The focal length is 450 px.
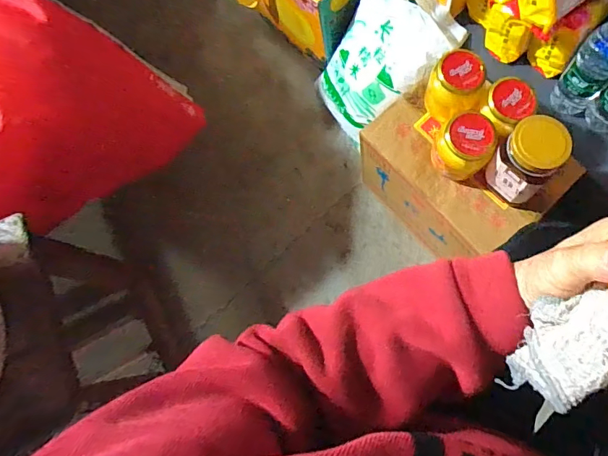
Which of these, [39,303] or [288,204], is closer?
[39,303]

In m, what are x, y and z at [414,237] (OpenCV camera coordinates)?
(0.237, 0.016, 0.938)

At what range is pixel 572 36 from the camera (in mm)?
625

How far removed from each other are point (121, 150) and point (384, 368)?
0.834m

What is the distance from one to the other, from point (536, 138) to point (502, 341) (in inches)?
13.50

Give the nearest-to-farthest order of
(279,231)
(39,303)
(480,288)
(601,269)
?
(601,269)
(480,288)
(39,303)
(279,231)

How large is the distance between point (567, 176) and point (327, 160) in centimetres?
51.0

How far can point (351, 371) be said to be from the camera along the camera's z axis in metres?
0.318

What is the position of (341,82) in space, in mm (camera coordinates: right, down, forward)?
(81, -304, 905)

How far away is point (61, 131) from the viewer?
0.828 metres

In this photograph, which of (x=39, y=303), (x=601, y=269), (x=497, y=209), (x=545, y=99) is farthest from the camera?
(x=39, y=303)

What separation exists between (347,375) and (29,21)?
2.322 ft

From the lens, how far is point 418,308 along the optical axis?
1.021ft

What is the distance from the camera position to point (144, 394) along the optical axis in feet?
0.940

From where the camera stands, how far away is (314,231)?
3.370ft

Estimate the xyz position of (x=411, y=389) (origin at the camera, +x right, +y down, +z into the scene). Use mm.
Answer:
(74, 105, 311)

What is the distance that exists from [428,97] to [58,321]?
28.84 inches

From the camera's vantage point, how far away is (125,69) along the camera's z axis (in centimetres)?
85.2

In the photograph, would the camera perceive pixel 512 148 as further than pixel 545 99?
No

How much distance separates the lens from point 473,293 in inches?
11.64

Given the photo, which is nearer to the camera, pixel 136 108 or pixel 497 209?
pixel 497 209

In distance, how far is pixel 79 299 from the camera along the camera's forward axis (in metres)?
0.917

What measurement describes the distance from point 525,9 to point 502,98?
162 millimetres
